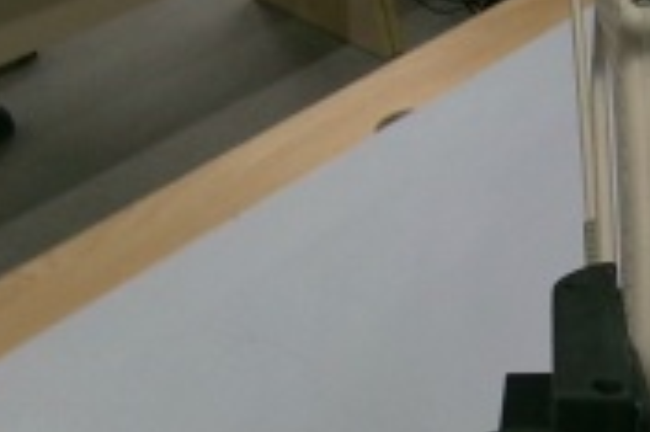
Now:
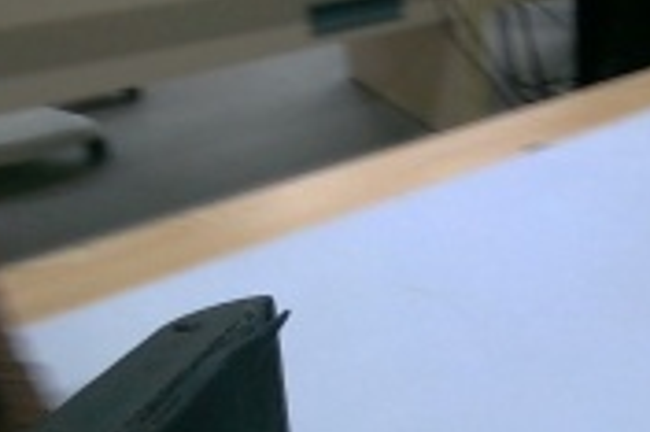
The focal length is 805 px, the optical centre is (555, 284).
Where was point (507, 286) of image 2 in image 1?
[346, 315]
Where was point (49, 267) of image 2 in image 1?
out of view
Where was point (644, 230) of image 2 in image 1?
[495, 218]
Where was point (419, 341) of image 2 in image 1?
[251, 403]
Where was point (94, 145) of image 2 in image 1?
out of view
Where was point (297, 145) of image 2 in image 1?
[209, 85]
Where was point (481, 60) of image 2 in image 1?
out of view
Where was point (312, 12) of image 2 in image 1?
out of view
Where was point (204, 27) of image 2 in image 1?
out of view
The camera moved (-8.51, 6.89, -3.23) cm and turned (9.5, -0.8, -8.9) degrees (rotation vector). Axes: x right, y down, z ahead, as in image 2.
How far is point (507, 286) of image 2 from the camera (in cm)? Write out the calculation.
Match in image 1: (346, 315)
Lens distortion: small
With the camera's turn undone = (346, 315) rotated by (-9.5, 0.8, 8.9) degrees = (342, 417)
Parallax in x = 342 − 507 = -165 px
Pixels from centre = 342 − 555 = -213 px
Depth = (focal length × move right − pixels from centre × move ahead) / parallax = (805 × (-8.51) − (-213) × (-3.23)) / (-165) = (-6850.55 − 687.99) / (-165) = -7538.54 / (-165) = 45.7 cm
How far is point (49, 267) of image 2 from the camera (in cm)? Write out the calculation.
Match in image 1: out of view, so can't triangulate
Depth by eye ≈ 47.9 cm
